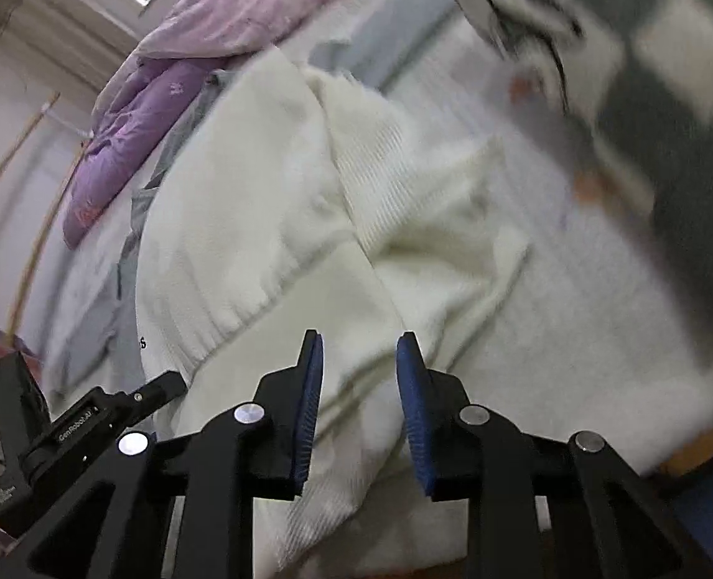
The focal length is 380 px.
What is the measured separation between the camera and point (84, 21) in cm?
190.8

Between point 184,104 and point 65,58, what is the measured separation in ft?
8.979

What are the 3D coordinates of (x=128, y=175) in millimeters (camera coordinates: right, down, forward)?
(-641, -304, 908)

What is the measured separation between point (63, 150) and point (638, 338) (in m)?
3.216

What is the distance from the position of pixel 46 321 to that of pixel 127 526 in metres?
2.229

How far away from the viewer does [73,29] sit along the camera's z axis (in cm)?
190.9

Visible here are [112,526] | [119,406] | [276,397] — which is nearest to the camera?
[112,526]

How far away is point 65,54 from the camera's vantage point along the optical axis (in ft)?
6.660

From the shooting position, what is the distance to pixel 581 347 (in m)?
0.187

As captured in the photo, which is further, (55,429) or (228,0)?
(228,0)

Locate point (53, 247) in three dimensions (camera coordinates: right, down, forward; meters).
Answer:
(-1.790, -0.188, 1.753)

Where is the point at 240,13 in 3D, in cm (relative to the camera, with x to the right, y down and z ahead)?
(-25.5, -59.1, 64.9)

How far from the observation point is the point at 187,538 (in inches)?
1.98

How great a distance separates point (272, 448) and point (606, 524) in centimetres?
7.2

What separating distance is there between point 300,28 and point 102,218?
79.4cm

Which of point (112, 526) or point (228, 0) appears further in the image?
point (228, 0)

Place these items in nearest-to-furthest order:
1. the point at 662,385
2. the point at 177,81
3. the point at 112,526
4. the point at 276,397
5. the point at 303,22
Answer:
1. the point at 112,526
2. the point at 276,397
3. the point at 662,385
4. the point at 303,22
5. the point at 177,81

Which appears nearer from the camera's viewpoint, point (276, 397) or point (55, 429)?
point (276, 397)

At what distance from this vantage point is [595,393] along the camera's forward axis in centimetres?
17.3

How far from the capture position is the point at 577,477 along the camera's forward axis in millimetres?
66

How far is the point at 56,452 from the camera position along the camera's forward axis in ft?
0.523

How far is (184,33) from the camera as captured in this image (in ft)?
2.366

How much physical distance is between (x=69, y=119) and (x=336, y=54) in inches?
121.01
